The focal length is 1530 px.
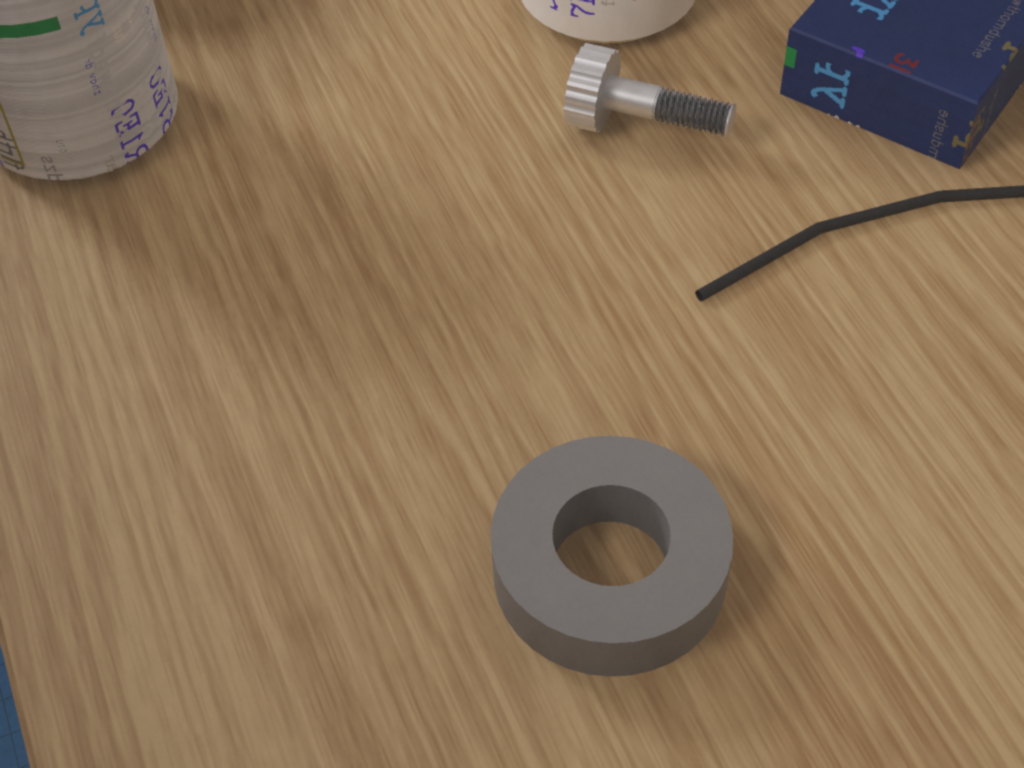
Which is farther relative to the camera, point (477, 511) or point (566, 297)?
point (566, 297)

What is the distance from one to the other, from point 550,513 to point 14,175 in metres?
0.24

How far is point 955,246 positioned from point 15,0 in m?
0.30

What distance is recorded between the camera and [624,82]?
52.1 cm

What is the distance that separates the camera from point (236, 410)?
1.532 feet

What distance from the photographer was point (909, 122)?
51.8cm

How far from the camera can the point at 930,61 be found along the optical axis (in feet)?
1.67

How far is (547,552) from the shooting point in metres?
0.41

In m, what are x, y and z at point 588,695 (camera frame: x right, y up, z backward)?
(0.020, -0.083, -0.406)

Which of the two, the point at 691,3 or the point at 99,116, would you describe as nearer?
the point at 99,116

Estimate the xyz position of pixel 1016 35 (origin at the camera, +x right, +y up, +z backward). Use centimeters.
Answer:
(16.9, 11.7, -51.5)

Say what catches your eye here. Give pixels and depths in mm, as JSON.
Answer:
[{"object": "bolt", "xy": [634, 98], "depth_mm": 519}]

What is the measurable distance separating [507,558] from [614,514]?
0.04 meters

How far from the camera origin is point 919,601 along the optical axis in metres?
0.42

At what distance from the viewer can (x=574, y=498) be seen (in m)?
0.42

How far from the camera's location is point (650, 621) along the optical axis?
39.8cm

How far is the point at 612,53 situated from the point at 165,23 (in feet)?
0.58
